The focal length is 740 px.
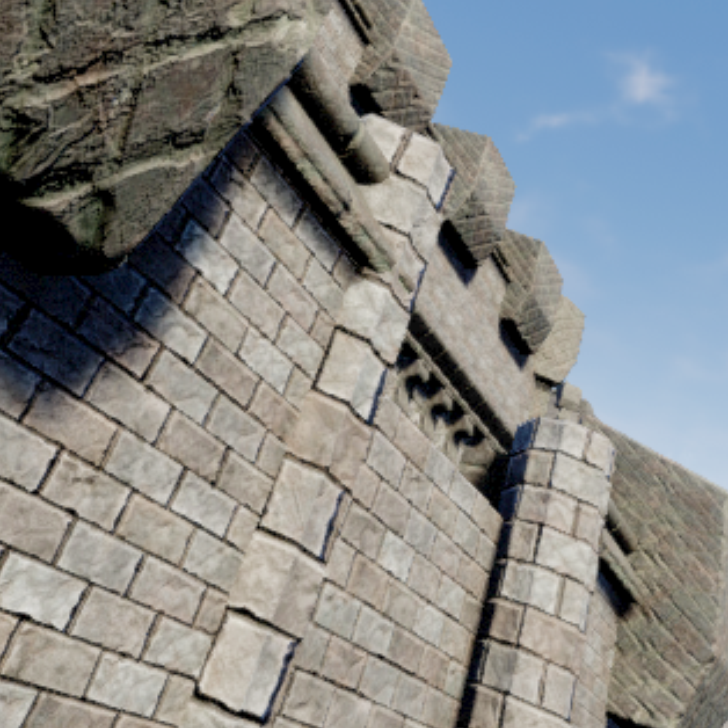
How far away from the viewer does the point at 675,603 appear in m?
6.08

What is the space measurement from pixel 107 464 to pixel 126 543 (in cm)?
23

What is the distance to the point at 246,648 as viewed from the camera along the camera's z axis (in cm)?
234

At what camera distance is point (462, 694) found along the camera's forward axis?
488 centimetres

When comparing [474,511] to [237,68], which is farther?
[474,511]

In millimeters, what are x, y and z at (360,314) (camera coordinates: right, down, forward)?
(-21, -200, 2749)

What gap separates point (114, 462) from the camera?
6.37 ft

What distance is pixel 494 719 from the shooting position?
183 inches

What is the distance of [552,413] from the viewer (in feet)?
182

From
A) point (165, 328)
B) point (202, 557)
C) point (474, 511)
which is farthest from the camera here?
point (474, 511)

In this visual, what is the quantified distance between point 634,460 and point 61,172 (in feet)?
20.2

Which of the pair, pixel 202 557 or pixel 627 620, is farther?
pixel 627 620

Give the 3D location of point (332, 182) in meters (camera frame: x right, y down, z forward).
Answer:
(-0.11, -0.63, 2.47)

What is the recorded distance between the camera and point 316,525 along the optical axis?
2.56m

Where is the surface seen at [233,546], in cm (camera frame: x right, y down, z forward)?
(-41, 54, 235)

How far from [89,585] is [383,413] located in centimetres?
216

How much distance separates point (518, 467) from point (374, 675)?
190cm

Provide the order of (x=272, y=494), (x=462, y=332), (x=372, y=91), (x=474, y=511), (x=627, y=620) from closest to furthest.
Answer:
(x=272, y=494), (x=474, y=511), (x=627, y=620), (x=372, y=91), (x=462, y=332)

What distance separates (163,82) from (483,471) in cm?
473

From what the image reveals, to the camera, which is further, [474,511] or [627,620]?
[627,620]

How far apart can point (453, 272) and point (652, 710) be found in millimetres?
7798

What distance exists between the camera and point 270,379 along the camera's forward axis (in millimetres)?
2434

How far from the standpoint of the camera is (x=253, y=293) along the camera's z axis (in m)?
2.33
